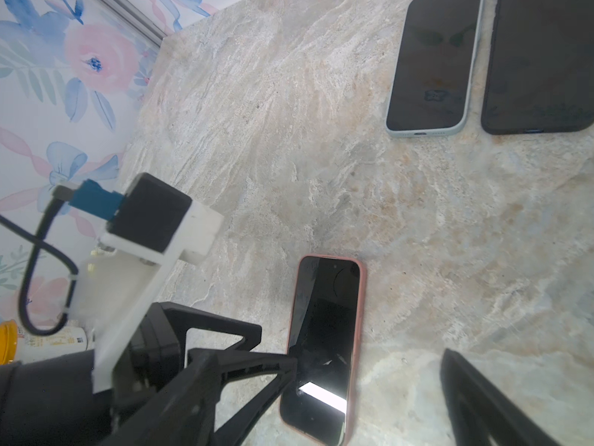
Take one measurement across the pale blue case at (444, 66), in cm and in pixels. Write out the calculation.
True size: about 7.5 cm
Edge pixels: (397, 59), (472, 71)
Size in pixels = sqrt((472 - 397)^2 + (71 - 59)^2) = 76 px
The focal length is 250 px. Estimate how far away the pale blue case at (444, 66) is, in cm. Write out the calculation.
Depth = focal length * true size / size in pixels = 250 * 7.5 / 76 = 24.7 cm
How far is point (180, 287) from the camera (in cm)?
36.9
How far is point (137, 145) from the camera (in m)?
0.553
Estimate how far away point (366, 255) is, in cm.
24.5
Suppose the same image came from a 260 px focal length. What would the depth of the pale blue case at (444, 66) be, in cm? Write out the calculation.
Depth = focal length * true size / size in pixels = 260 * 7.5 / 76 = 25.7 cm
